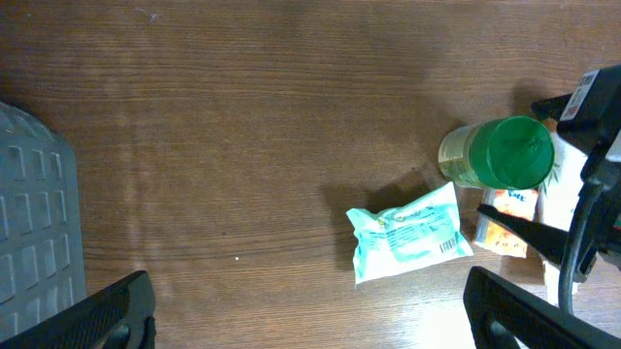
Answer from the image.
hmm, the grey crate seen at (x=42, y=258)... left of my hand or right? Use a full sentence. Compared with the jaws, the grey crate seen at (x=42, y=258) is off to the left.
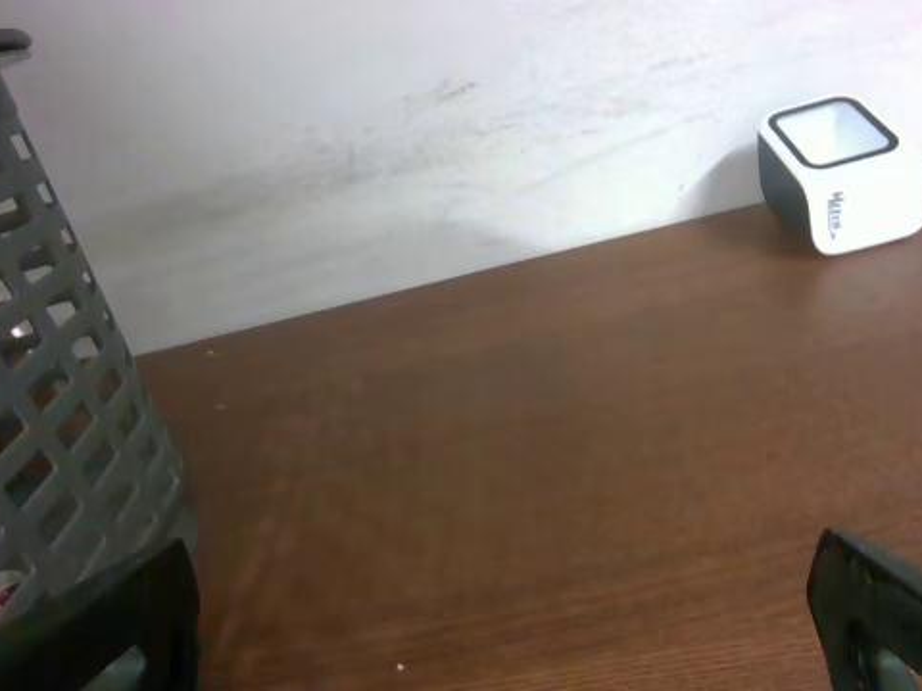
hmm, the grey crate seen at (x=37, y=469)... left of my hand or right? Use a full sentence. Compared with the jaws, the grey crate seen at (x=37, y=469) is off to the left.
